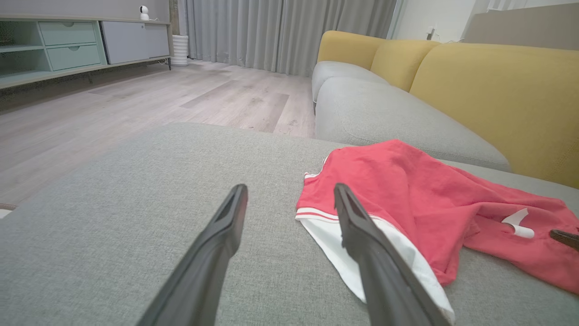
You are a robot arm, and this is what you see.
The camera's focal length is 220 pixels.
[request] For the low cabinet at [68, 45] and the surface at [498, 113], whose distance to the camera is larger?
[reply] The low cabinet at [68, 45] lies farther out.
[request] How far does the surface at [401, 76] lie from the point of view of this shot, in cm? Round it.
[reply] It's 162 cm away.
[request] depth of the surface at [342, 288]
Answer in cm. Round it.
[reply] Roughly 19 cm.
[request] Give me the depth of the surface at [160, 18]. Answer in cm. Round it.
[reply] That's 260 cm.
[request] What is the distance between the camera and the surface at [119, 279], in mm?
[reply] 176 mm from the camera.
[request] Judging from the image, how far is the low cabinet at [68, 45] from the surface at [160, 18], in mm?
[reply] Close to 1568 mm.
